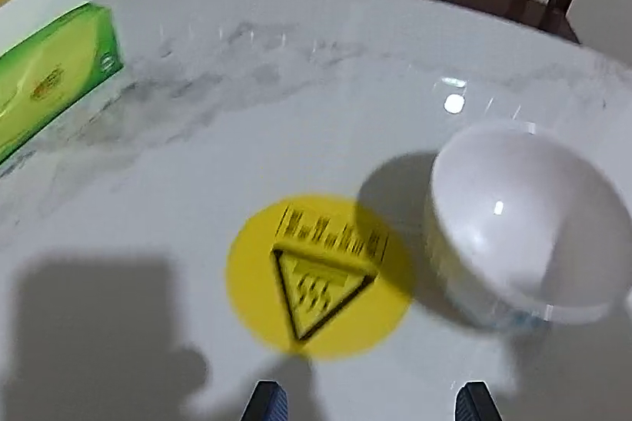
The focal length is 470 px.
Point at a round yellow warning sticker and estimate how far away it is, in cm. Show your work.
Position in the image: (320, 276)
Endpoints: (229, 256), (411, 295)
Apparent span = √((411 - 229)² + (295 - 256)²) = 186 px
True span ≈ 9.9 cm
Distance = focal length × true span / apparent span = 470 × 9.9 / 186 = 25.0 cm
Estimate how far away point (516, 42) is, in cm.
40.5
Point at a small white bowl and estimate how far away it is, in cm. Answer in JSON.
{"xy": [529, 238], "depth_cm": 28.5}
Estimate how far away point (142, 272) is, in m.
0.228
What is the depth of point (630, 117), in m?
0.385
